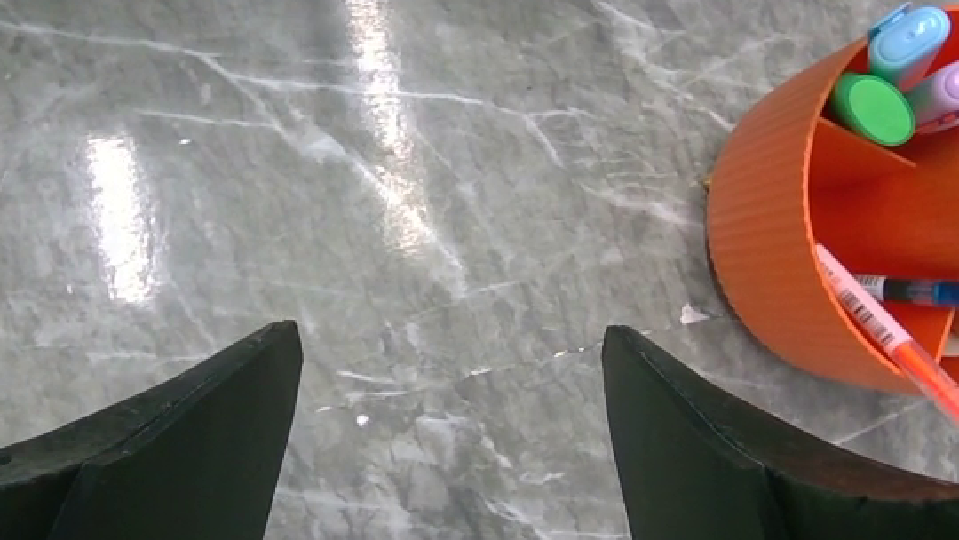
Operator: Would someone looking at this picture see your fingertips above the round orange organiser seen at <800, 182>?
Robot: No.
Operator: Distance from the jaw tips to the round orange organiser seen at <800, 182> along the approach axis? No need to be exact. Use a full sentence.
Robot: The forward distance from the fingertips along the gripper's pointing direction to the round orange organiser seen at <800, 182> is 0.10 metres.
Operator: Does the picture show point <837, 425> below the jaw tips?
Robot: Yes.
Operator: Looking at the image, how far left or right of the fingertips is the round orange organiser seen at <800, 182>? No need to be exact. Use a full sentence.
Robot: Centering the tool tip on the round orange organiser seen at <800, 182> calls for a sideways translation of 0.12 metres to the right.
